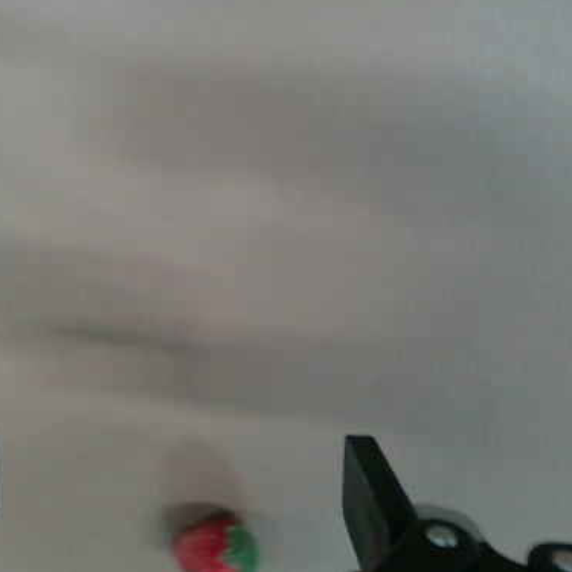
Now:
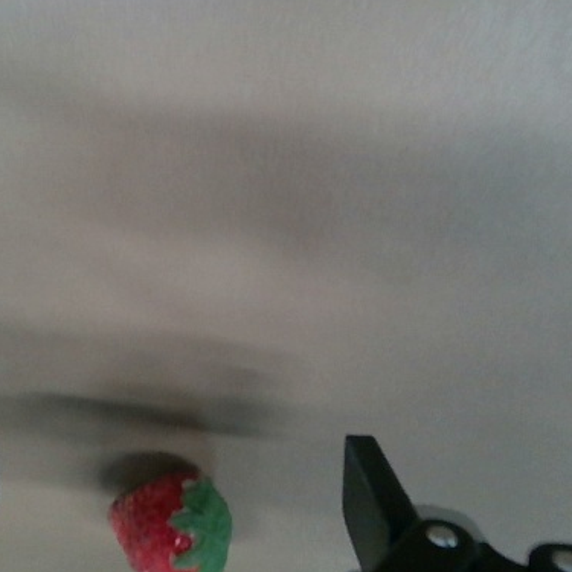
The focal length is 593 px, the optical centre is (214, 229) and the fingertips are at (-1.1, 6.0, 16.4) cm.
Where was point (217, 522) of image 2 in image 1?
[249, 556]
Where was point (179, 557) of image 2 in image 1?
out of view
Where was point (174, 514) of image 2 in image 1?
[221, 552]
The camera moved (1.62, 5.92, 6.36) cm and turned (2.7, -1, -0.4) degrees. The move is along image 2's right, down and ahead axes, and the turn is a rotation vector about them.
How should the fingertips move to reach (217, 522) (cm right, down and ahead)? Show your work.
In image 1: (249, 556)
Lens distortion: small
With the camera's turn undone = (249, 556) rotated by (-2.7, 1, 0.4) degrees = (258, 594)
Shift in y = 594 - 522 = 72 px
Pixels from centre = 594 - 229 = 365 px
Depth = (focal length * move down - pixels from centre * move ahead) / shift = (593 * 5.92 - 365 * 6.36) / 72 = (3510.56 - 2321.4) / 72 = 1189.16 / 72 = 16.5 cm
Right of the camera = (x - centre x) * depth / focal length = (217 - 214) * 16.5 / 593 = 0.1 cm
Down from the camera = (y - centre y) * depth / focal length = (522 - 229) * 16.5 / 593 = 8.2 cm
From the fingertips = (right, down, depth) - fingertips = (0.1, 8.2, 16.5) - (-1.1, 6.0, 16.4) = (1.2, 2.2, 0.1) cm
Is that point where the fingertips would close? no
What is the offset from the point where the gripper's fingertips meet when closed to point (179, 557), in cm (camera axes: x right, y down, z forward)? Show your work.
In image 1: out of view, so can't triangulate
Depth ~ 15.2 cm
Right of the camera = (x - centre x) * depth / focal length = (179 - 214) * 15.2 / 593 = -0.9 cm
Down from the camera = (y - centre y) * depth / focal length = (557 - 229) * 15.2 / 593 = 8.4 cm
From the fingertips = (right, down, depth) - fingertips = (-0.9, 8.4, 15.2) - (-1.1, 6.0, 16.4) = (0.2, 2.4, -1.2) cm
Is that point where the fingertips would close? no
